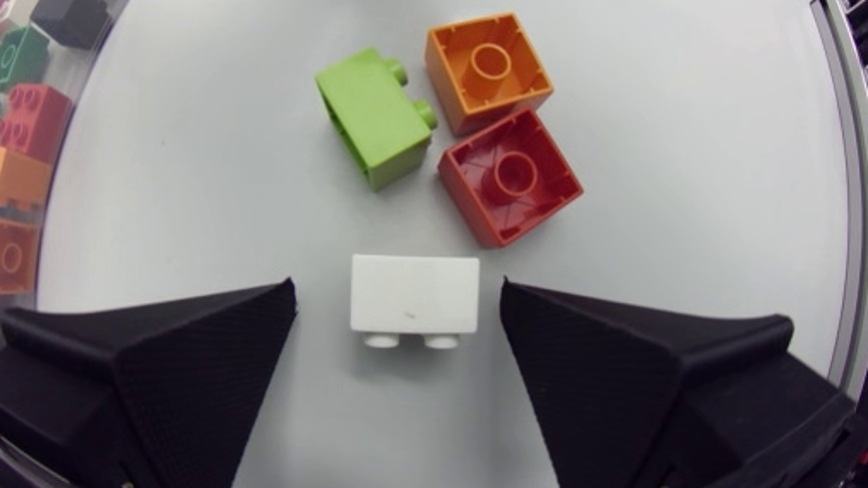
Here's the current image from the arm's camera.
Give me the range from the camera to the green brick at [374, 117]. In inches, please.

3.9 in.

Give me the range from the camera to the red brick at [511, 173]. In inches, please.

4.5 in.

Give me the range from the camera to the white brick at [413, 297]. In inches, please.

3.6 in.

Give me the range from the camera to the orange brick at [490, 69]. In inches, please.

4.8 in.

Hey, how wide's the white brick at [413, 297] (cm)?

1.9 cm.

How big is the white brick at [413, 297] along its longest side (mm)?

31 mm.

